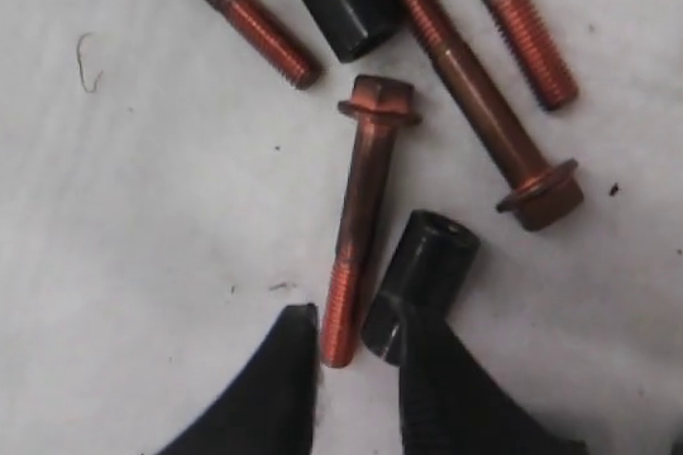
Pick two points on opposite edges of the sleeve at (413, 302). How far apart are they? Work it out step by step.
Actual size ≈ 3.7 cm
Edges: (388, 361), (449, 220)
Size in pixels = √((449 − 388)² + (361 − 220)²) = 154 px
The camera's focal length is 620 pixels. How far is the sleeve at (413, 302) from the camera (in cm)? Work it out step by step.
Depth = focal length × actual size / size in pixels = 620 × 3.7 / 154 = 14.9 cm
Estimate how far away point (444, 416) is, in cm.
7.6
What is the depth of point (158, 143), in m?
0.17
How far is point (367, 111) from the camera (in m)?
0.14
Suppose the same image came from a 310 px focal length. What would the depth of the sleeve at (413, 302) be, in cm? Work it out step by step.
Depth = focal length × actual size / size in pixels = 310 × 3.7 / 154 = 7.4 cm
